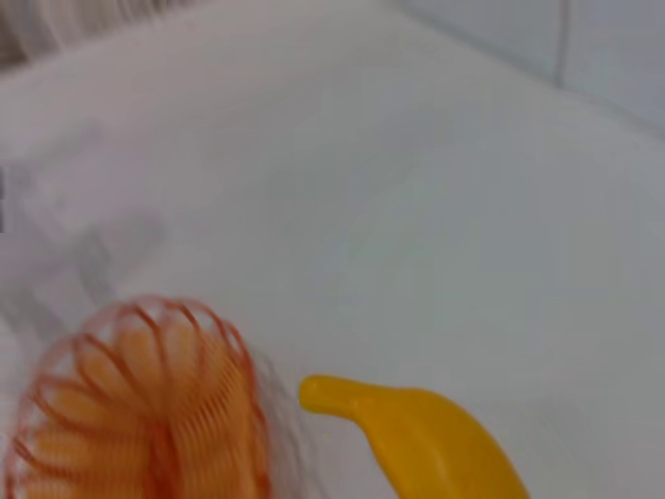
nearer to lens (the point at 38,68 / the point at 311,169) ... point at 311,169
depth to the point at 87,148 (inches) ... 23.0
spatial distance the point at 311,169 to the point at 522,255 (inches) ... 7.4
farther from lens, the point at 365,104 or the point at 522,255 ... point at 365,104
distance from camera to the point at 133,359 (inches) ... 14.5
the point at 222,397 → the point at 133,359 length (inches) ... 2.5
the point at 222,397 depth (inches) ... 13.6
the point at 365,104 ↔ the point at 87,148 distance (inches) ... 10.2
